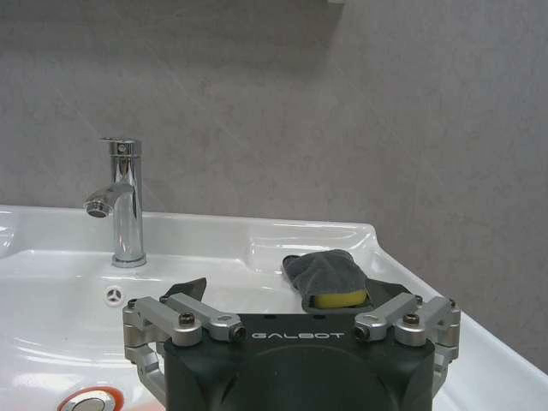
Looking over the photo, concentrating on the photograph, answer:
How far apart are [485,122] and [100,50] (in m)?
0.668

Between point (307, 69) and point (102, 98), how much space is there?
33.9cm

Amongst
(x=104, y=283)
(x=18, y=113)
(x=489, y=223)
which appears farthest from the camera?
(x=489, y=223)

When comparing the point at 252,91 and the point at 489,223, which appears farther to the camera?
the point at 489,223

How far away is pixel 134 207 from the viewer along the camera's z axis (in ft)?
1.624

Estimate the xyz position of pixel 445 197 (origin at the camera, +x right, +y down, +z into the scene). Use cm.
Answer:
(33.0, -1.8, 61.6)

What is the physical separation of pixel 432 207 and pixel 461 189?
0.204 feet

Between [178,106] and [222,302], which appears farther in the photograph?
[178,106]

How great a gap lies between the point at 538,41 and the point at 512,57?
50mm

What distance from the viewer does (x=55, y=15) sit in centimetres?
51.3

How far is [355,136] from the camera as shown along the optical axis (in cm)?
58.3

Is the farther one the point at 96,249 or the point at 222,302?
the point at 96,249

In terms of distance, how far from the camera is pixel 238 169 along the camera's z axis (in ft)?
1.891

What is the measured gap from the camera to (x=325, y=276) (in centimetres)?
42.1

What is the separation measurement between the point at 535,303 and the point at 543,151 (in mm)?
305

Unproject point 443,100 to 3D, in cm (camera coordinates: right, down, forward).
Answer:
(30.9, -18.8, 58.3)

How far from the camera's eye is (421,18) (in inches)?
21.81

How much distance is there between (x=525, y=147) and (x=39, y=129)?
0.850m

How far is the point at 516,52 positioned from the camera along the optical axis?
57.6cm

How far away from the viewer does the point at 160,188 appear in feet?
1.878

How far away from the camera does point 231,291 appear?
1.568 feet

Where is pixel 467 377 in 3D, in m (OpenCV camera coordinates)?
(0.183, 0.157, 0.302)

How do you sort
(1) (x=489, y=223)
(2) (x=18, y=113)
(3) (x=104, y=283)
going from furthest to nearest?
(1) (x=489, y=223), (2) (x=18, y=113), (3) (x=104, y=283)
